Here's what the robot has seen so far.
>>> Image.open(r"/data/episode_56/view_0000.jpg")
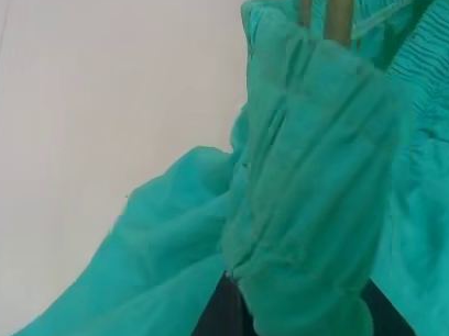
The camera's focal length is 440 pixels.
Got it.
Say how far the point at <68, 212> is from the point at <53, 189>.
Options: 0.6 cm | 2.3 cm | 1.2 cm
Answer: 2.3 cm
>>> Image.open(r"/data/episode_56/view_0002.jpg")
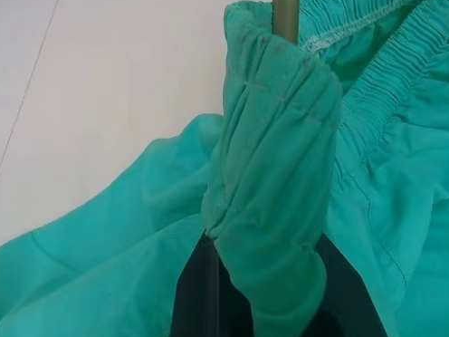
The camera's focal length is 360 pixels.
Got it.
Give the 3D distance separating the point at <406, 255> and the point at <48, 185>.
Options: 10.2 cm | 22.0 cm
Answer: 22.0 cm
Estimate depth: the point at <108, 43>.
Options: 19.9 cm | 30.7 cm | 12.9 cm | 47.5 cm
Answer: 30.7 cm
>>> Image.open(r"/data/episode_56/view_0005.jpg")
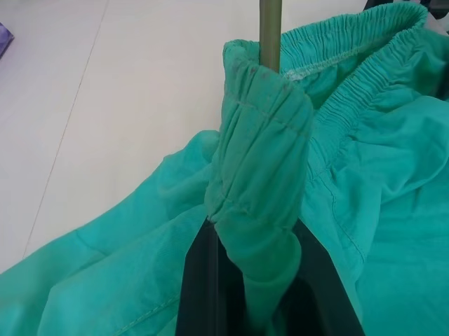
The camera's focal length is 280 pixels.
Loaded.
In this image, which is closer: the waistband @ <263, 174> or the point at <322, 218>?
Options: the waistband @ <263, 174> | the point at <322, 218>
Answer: the waistband @ <263, 174>
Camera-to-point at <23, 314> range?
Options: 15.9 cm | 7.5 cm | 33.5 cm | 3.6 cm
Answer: 15.9 cm
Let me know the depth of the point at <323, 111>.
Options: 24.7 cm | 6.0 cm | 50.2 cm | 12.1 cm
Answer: 12.1 cm
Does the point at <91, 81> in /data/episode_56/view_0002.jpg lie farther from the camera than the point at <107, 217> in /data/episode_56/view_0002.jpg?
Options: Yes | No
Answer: Yes
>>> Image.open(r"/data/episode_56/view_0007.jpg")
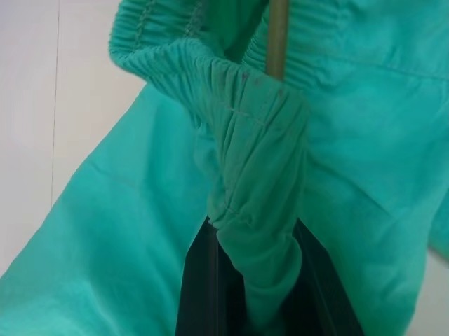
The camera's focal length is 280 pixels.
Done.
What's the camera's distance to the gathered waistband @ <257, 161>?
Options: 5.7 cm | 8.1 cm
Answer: 5.7 cm
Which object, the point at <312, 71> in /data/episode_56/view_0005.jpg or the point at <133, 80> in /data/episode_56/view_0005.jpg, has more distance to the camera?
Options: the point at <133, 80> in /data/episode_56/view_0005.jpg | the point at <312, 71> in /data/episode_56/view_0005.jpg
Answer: the point at <133, 80> in /data/episode_56/view_0005.jpg
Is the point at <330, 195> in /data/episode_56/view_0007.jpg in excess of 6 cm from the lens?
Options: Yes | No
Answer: Yes
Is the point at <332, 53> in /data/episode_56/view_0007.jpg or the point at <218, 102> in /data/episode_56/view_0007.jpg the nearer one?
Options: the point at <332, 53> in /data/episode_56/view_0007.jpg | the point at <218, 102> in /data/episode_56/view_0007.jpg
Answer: the point at <218, 102> in /data/episode_56/view_0007.jpg
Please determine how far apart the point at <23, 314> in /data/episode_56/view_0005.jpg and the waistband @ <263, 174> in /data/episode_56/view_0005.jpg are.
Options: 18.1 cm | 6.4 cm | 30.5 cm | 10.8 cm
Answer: 18.1 cm
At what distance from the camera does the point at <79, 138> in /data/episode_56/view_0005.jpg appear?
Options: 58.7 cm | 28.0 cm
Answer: 28.0 cm
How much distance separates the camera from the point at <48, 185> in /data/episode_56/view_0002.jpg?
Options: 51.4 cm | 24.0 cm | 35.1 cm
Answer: 24.0 cm
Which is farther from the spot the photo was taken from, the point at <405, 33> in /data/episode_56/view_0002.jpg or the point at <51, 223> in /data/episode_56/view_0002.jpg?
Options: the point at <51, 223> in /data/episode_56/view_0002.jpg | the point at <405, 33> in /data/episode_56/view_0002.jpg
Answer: the point at <51, 223> in /data/episode_56/view_0002.jpg
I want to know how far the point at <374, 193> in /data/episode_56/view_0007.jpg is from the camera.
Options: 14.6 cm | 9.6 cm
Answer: 9.6 cm
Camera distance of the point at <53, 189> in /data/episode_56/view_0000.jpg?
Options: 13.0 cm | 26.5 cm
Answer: 26.5 cm
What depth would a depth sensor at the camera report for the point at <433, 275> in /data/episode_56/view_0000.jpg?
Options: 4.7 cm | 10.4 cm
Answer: 10.4 cm
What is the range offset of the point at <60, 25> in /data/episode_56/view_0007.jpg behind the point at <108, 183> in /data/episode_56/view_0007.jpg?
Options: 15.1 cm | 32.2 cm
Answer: 15.1 cm
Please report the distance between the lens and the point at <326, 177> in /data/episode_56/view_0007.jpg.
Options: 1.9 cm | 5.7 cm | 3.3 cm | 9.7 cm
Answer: 9.7 cm
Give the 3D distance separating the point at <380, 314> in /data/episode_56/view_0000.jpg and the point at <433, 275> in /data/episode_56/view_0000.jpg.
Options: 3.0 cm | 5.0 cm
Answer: 5.0 cm
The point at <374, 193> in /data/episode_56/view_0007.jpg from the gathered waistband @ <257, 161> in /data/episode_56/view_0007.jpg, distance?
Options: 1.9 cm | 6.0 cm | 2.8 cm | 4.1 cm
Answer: 6.0 cm
